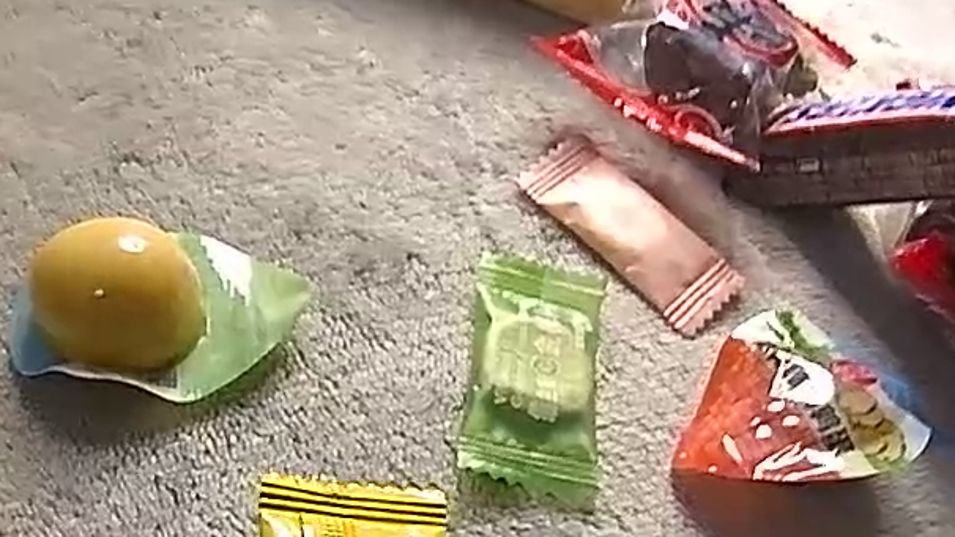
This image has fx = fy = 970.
1. If someone who confuses left with right were asked to point at the object on the left here, which would they point at, the red triangular pack or the yellow jelly cup?
the red triangular pack
2. If you cut out the pink sachet @ (x=629, y=240) and the yellow jelly cup and pasted them in a row reversing their left-to-right order, which would be leftmost, the yellow jelly cup or the pink sachet @ (x=629, y=240)?
the pink sachet
3. Is it wrong to say the pink sachet @ (x=629, y=240) isn't to the left of the red triangular pack?
yes
